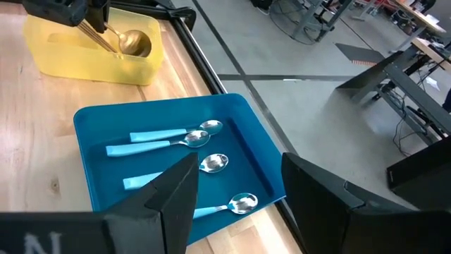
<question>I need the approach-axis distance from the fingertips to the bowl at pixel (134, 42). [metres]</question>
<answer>Close to 0.323 metres.</answer>
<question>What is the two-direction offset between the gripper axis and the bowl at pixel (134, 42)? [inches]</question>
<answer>Move 6.6 inches left and 1.9 inches up.</answer>
